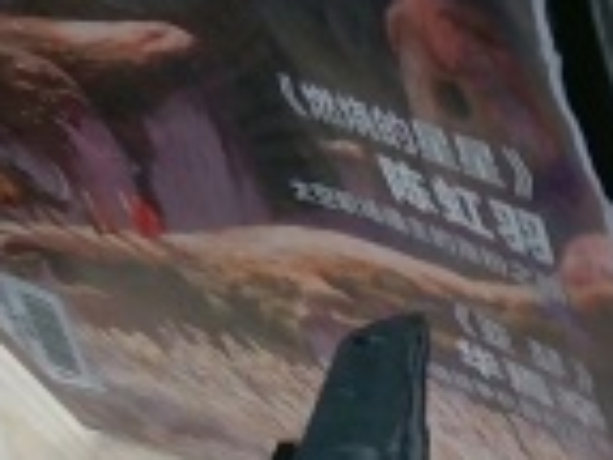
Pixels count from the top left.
Comparing how far point (x=457, y=19) and point (x=317, y=308) are from the camera, the farther is point (x=317, y=308).
Point (x=295, y=125) is at a depth of 11.4 cm.
Along the camera's viewing axis, point (x=547, y=70) is 9.1 cm out.
Between point (x=261, y=313) and point (x=457, y=296), the object deeper in the scene is point (x=261, y=313).
In camera coordinates, point (x=295, y=227) has a depth of 14.5 cm.
The distance from point (x=457, y=19) to point (x=295, y=125) is 2.6 cm.
